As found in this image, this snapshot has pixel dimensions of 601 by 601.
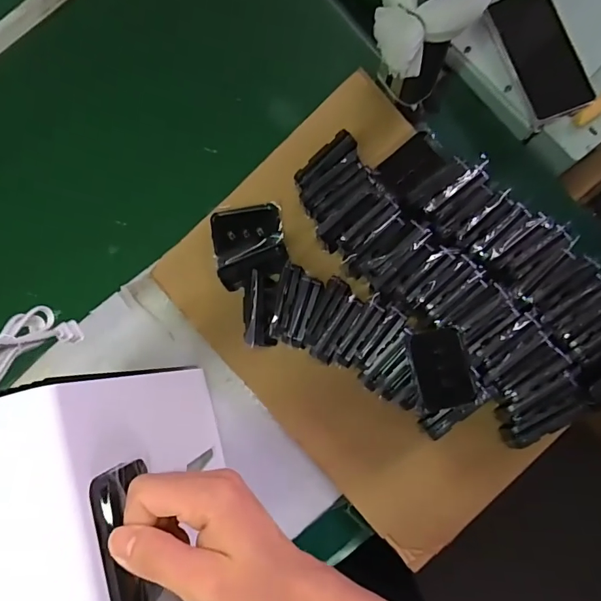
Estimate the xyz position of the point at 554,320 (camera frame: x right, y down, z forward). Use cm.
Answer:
(27.4, 2.2, 50.3)

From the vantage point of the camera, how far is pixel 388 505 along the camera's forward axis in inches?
21.75

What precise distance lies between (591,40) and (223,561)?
27.93 inches

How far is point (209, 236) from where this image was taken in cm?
57.4

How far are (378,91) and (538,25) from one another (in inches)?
8.03

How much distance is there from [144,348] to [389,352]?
1.025 feet

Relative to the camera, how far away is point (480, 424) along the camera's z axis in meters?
0.546

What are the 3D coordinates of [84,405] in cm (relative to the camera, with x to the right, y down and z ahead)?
(-13.3, 6.5, 27.2)

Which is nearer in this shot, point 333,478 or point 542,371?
point 542,371

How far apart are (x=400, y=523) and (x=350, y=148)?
0.448 metres

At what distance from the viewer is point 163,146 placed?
2.281 ft

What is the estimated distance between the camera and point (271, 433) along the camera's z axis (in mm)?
562

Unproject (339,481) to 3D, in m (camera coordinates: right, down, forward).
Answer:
(0.049, 0.226, 0.562)

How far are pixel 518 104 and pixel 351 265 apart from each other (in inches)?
11.36

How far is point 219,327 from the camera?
0.583m

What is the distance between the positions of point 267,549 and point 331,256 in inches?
15.52

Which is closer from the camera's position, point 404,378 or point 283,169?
point 404,378

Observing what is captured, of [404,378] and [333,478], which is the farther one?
[333,478]

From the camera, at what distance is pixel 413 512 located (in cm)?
54.7

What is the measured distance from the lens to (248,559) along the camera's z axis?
0.781ft

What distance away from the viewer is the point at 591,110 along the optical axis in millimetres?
576
